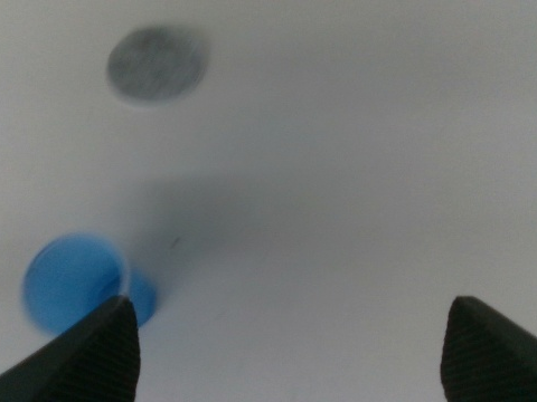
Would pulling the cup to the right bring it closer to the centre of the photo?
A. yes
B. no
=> A
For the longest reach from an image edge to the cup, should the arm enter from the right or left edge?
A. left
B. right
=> B
